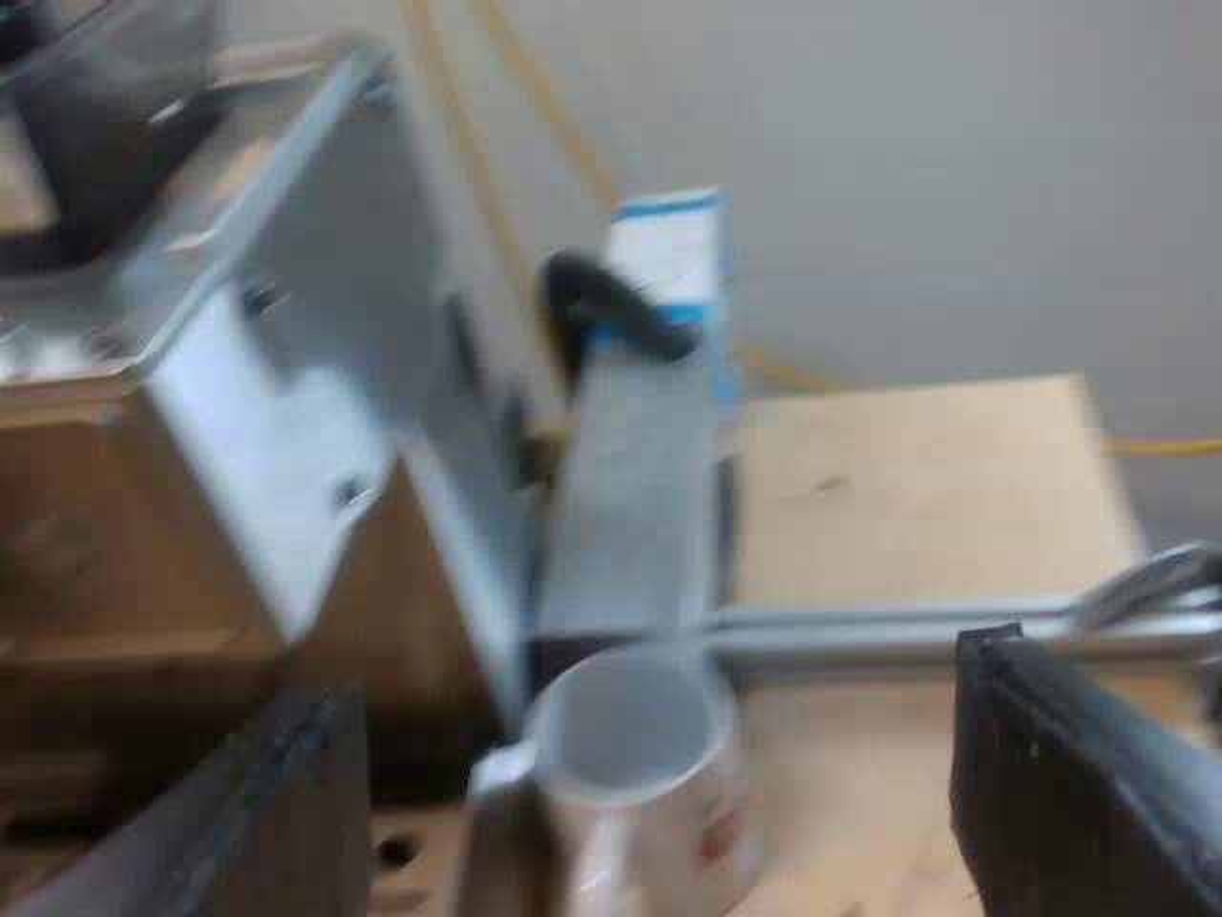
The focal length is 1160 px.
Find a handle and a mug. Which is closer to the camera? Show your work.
Handle: pixel (600, 864), depth ~ 43.1 cm
Mug: pixel (634, 730), depth ~ 49.2 cm
Compare the depths: 43.1 < 49.2
Closer: handle
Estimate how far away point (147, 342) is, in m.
0.283
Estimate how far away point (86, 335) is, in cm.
29.3
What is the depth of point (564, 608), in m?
0.554
